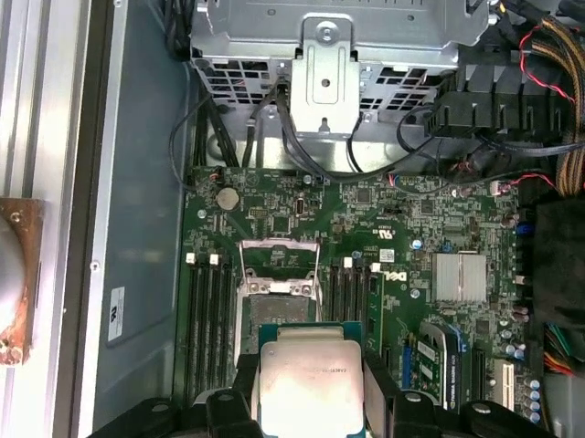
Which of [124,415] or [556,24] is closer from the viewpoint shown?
[124,415]

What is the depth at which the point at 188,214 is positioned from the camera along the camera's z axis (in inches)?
12.98

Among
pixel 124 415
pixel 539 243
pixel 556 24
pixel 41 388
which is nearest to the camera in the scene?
pixel 124 415

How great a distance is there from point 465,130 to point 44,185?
384 mm

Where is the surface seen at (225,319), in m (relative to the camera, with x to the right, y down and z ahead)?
(-0.057, 0.086, 0.320)

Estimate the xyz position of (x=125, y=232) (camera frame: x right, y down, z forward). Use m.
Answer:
(-0.101, 0.006, 0.221)

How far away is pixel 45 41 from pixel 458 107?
39.8 cm

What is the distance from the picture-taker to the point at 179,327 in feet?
1.055

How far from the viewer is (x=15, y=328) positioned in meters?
0.332

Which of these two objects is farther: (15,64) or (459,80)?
(15,64)

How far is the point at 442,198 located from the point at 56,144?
1.237ft

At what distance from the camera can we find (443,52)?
258mm

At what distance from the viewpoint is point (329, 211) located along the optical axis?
1.081ft

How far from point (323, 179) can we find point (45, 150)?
0.277m

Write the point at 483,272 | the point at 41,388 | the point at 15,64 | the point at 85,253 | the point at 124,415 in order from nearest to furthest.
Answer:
the point at 124,415, the point at 85,253, the point at 483,272, the point at 41,388, the point at 15,64

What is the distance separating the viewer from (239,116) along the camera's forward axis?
1.163 ft

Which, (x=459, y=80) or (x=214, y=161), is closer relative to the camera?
(x=459, y=80)

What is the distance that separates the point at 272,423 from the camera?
147 mm

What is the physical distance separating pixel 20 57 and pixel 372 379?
1.456 feet

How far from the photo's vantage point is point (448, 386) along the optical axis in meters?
0.249

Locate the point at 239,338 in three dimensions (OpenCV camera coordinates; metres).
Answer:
(-0.044, 0.102, 0.318)

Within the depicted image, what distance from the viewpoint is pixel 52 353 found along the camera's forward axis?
343 millimetres

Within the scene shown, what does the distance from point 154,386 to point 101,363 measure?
10.4cm
